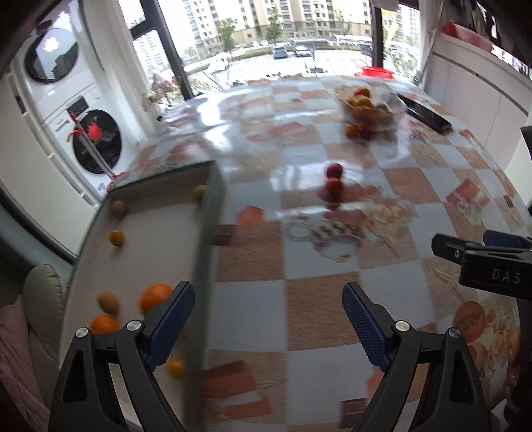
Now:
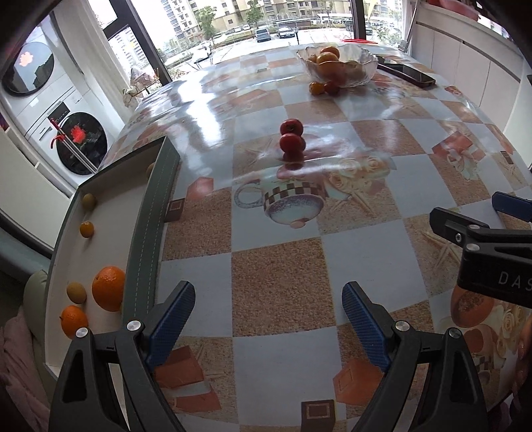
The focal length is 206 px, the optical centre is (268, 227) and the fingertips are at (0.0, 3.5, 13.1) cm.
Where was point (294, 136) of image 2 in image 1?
[338, 181]
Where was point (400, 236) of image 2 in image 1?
[417, 272]
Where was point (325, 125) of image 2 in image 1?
[360, 169]
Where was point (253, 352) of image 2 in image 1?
[304, 363]
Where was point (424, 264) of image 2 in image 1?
[434, 295]
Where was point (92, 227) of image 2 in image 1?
[123, 237]
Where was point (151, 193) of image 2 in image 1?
[205, 216]
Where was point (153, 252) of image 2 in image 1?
[203, 272]
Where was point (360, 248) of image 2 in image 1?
[388, 281]
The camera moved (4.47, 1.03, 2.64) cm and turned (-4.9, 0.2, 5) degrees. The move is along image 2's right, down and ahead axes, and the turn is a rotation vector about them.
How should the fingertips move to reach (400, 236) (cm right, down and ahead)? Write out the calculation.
In image 1: (417, 272)
Lens distortion: too large to triangulate
Estimated depth ≈ 12.6 cm
Right of the camera ≈ 9.5 cm
Down from the camera ≈ 0.6 cm
Offset = (right, down, depth) - fingertips = (9.5, 0.6, 12.6) - (0.0, 3.5, 13.1) = (9.5, -2.9, -0.5) cm
Would the fingertips close on that exact spot? no
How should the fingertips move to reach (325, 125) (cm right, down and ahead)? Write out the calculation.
In image 1: (360, 169)
Lens distortion: too large to triangulate
Estimated depth ≈ 19.8 cm
Right of the camera ≈ 6.3 cm
Down from the camera ≈ -11.1 cm
Offset = (right, down, depth) - fingertips = (6.3, -11.1, 19.8) - (0.0, 3.5, 13.1) = (6.3, -14.6, 6.7) cm
Would the fingertips close on that exact spot? no
